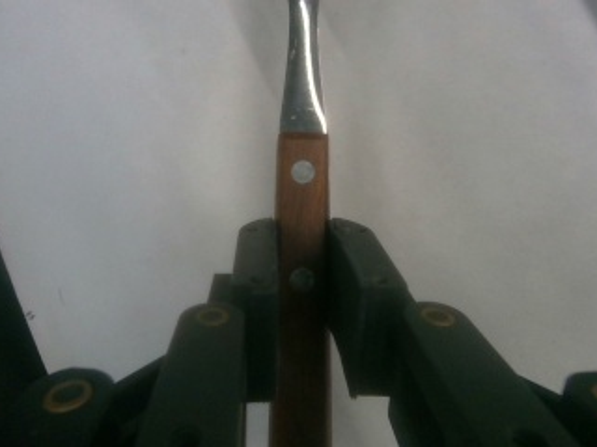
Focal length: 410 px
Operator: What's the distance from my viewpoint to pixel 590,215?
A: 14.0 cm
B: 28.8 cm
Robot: A: 14.0 cm
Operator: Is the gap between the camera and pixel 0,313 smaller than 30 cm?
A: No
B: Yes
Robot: B: Yes
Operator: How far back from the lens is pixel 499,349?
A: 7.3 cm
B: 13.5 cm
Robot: B: 13.5 cm
